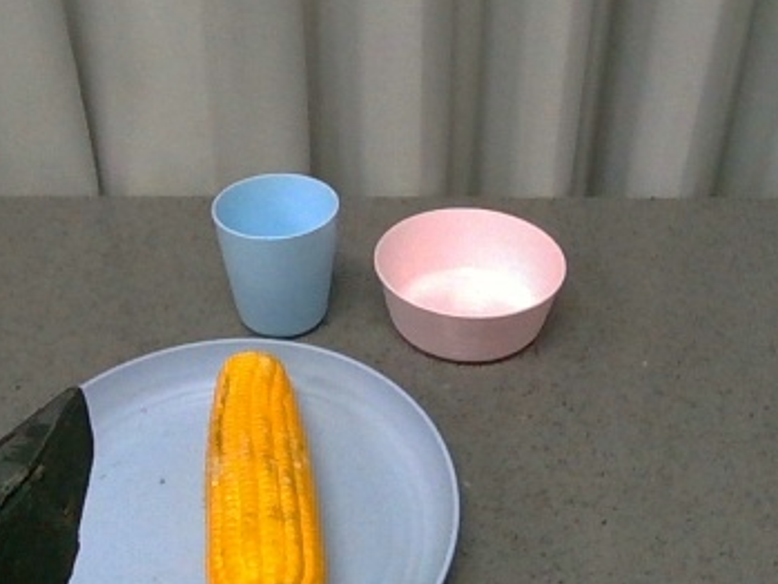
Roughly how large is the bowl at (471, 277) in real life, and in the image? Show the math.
True span ≈ 11.3 cm
Edge pixels: (384, 285), (560, 285)
Span in pixels = 560 - 384 = 176 px
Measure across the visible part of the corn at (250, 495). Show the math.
True span ≈ 4.7 cm
Edge pixels: (206, 501), (312, 487)
Span in pixels = sqrt((312 - 206)^2 + (501 - 487)^2) = 107 px
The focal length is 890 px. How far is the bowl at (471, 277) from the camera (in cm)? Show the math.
Depth = focal length * true span / span in pixels = 890 * 11.3 / 176 = 57.1 cm
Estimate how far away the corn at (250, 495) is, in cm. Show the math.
Depth = focal length * true span / span in pixels = 890 * 4.7 / 107 = 39.1 cm
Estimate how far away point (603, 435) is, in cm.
48.5
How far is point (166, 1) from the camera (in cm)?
63.9
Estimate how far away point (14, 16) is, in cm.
63.5
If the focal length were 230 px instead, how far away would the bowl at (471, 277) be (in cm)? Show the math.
Depth = focal length * true span / span in pixels = 230 * 11.3 / 176 = 14.8 cm
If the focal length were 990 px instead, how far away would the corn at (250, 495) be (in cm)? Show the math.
Depth = focal length * true span / span in pixels = 990 * 4.7 / 107 = 43.5 cm
